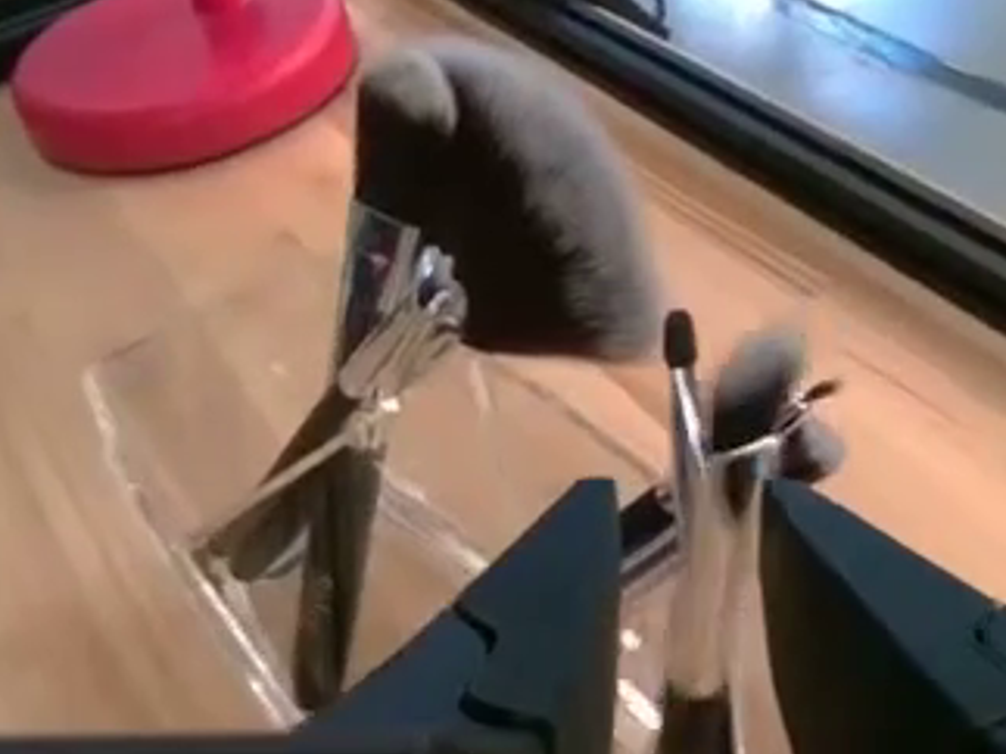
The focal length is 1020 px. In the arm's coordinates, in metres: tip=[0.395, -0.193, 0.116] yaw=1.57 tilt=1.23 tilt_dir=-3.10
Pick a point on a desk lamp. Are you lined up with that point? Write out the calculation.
Desk lamp: pixel (185, 79)
Going straight down, the gripper lands at: (722, 706)
Offset right in the picture ≈ -0.192 m
Offset up in the picture ≈ 0.312 m
Picture right, in the arm's axes = (cos(yaw), sin(yaw)) = (cos(1.57), sin(1.57)) = (0.001, 1.000)
Picture up, in the arm's axes = (-sin(yaw), cos(yaw)) = (-1.000, 0.001)
Move = offset right × picture right + offset up × picture up = -0.192 × (0.001, 1.000) + 0.312 × (-1.000, 0.001) = (-0.312, -0.192) m
Target = tip + move = (0.395, -0.193) + (-0.312, -0.192) = (0.083, -0.385) m
Length of the move = √((-0.312)² + (-0.192)²) = 0.366 m
Lined up (within 0.02 m)? 0.366 ≥ 0.02, so no
